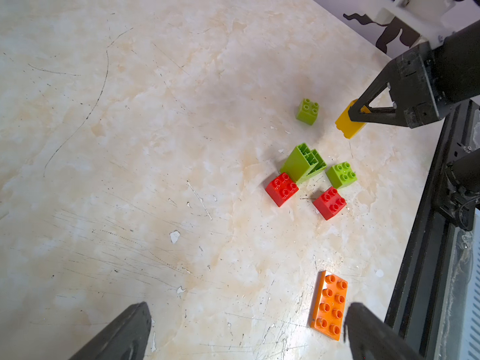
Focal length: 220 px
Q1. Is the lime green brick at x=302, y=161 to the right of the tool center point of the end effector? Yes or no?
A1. yes

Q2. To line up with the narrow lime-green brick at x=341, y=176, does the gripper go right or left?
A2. right

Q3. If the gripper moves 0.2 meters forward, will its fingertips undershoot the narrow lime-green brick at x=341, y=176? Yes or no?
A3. yes

